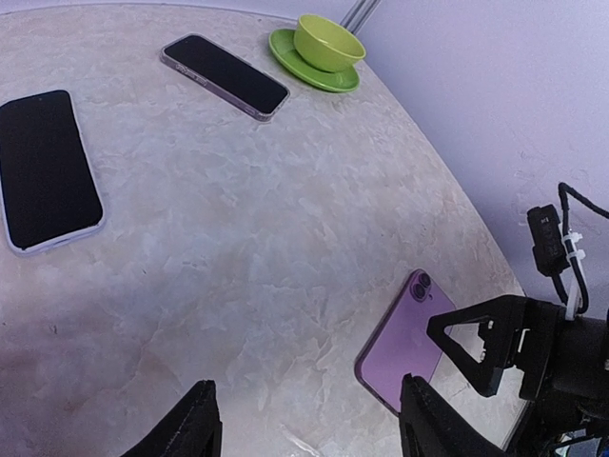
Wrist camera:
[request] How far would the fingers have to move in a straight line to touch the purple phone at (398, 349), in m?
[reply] Estimated at 0.199 m.
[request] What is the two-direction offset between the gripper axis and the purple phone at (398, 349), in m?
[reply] It's 0.079 m right and 0.125 m down.
